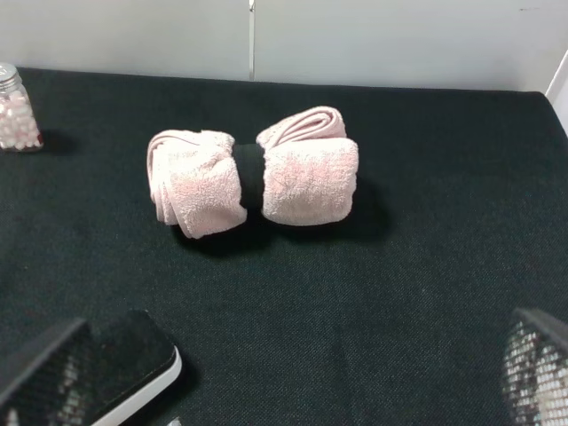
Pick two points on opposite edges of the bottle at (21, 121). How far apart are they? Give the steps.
Real span ≈ 7.0 cm
Opposite edges: (21, 80), (21, 150)
Span in pixels = 150 − 80 = 70 px
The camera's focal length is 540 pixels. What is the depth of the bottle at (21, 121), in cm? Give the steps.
Depth = focal length × real span / span in pixels = 540 × 7.0 / 70 = 54.0 cm
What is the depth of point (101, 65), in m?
0.659
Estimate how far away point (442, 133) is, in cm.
61.5
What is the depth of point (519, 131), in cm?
62.6
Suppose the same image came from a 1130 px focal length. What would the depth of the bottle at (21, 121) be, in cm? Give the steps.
Depth = focal length × real span / span in pixels = 1130 × 7.0 / 70 = 113.0 cm
